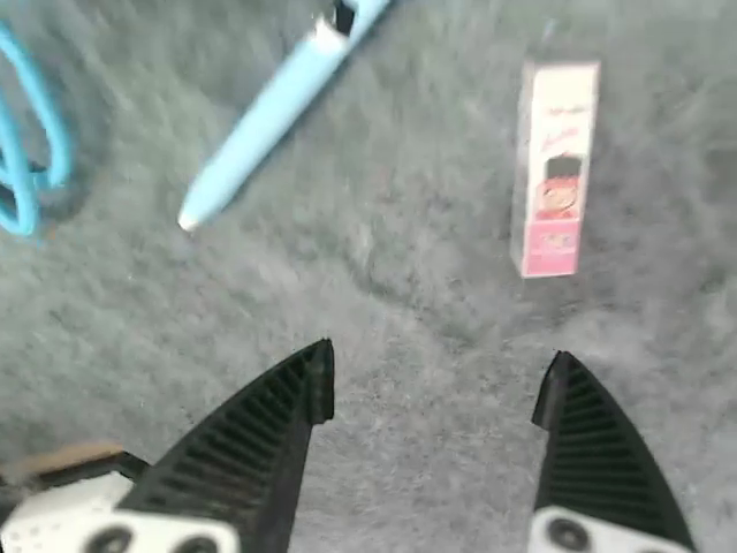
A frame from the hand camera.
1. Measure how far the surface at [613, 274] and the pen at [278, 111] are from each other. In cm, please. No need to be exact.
approx. 12 centimetres
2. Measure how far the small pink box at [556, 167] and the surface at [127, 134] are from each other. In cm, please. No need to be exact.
approx. 12 centimetres
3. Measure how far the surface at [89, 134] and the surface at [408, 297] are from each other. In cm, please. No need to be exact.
approx. 11 centimetres
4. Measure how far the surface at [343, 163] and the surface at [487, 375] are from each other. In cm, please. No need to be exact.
approx. 9 centimetres
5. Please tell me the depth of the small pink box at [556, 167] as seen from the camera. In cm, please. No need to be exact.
approx. 14 centimetres
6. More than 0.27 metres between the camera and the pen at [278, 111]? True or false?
false
